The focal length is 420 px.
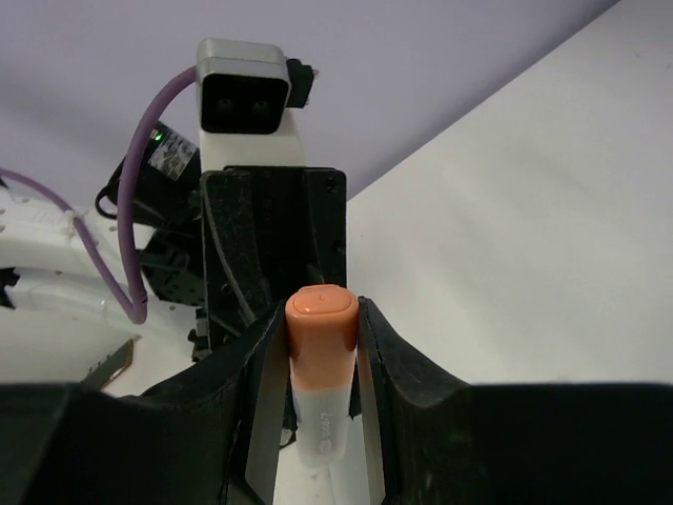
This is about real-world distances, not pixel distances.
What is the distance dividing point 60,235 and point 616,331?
0.475 metres

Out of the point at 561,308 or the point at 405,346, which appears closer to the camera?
the point at 405,346

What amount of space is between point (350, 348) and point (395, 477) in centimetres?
7.2

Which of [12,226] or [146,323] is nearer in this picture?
[12,226]

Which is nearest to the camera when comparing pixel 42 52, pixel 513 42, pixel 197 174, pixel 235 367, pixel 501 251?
pixel 235 367

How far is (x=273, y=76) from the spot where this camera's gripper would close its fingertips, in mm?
117

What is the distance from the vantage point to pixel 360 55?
60.2cm

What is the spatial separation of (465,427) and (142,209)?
0.299 metres

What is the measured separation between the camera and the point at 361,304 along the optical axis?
0.133 m

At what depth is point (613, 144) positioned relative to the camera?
1.498ft

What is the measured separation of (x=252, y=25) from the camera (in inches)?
21.61

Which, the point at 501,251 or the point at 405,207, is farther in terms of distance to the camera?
the point at 405,207

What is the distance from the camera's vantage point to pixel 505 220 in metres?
0.484

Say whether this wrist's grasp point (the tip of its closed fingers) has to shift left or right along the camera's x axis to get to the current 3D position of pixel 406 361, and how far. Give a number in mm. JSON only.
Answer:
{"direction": "right", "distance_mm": 20}

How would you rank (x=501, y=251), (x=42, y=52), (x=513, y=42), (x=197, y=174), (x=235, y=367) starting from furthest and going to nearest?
(x=513, y=42)
(x=42, y=52)
(x=501, y=251)
(x=197, y=174)
(x=235, y=367)

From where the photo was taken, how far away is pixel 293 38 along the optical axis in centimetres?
56.9

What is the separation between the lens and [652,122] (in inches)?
17.48

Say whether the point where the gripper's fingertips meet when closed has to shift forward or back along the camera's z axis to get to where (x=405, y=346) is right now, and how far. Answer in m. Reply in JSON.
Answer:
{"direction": "back", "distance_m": 0.051}

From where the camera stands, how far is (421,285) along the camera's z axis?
0.501 m

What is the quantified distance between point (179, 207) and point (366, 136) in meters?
0.465

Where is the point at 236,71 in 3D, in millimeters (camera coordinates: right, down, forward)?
(-47, -84, 189)

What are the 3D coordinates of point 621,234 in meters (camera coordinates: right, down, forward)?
(0.271, -0.020, 0.393)

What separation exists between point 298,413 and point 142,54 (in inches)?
21.80

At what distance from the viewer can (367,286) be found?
554 millimetres

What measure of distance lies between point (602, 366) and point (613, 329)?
3.5 centimetres

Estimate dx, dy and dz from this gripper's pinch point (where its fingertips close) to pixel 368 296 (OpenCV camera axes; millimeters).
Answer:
(44, 34, 393)

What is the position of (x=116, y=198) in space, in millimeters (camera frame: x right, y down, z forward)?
(-155, -40, 288)
